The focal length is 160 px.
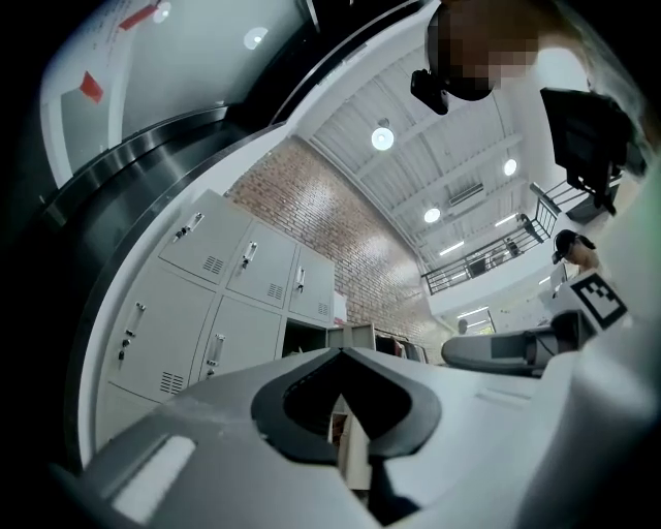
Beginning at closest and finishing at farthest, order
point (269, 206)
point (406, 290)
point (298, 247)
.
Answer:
1. point (298, 247)
2. point (269, 206)
3. point (406, 290)

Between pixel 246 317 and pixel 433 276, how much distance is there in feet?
16.495

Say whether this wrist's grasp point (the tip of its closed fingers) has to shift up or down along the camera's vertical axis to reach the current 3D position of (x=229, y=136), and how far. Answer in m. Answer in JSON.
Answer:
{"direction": "up", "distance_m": 0.742}

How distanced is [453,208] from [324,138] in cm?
422.1

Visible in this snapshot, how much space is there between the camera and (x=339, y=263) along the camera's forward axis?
1.800 meters

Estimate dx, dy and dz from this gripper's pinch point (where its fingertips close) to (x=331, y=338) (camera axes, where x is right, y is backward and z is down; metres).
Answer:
(-0.017, -0.643, 0.317)

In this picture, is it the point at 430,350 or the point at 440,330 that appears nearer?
the point at 430,350

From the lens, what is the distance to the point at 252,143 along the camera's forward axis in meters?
0.966

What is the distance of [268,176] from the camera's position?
63.48 inches

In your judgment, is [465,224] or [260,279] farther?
[465,224]

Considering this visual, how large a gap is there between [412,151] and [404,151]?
0.224 meters

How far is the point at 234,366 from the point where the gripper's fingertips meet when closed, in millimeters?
546

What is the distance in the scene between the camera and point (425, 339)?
107.19 inches

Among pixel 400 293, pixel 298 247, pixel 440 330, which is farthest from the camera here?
pixel 440 330

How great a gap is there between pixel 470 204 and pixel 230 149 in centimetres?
584.4

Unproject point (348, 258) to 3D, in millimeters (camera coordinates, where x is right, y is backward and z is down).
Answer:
(202, -1980, -92)

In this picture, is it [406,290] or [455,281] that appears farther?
[455,281]

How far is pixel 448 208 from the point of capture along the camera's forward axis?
405.6 centimetres

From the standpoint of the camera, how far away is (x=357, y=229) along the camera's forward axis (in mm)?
2588

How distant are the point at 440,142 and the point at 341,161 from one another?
261.5 centimetres

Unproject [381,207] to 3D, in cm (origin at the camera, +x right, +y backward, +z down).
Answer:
(141.0, -423.4, -170.3)

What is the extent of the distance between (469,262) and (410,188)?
2687 millimetres

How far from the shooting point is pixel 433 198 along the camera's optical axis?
399.8 cm

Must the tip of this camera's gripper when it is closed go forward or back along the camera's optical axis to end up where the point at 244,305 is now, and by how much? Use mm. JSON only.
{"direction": "forward", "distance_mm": 438}

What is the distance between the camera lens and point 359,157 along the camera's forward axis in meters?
3.463

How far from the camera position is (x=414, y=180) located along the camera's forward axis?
3.711 metres

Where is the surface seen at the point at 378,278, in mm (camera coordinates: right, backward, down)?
(701, -2331, 191)
